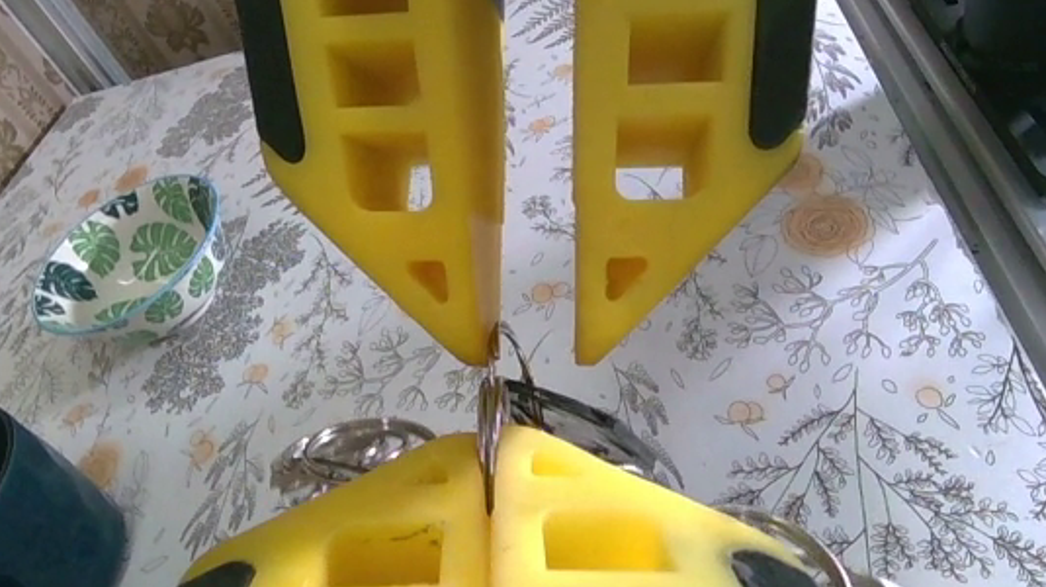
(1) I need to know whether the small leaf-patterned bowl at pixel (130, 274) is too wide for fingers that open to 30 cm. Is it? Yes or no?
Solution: no
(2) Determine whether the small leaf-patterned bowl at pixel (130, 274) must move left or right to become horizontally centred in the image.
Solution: right
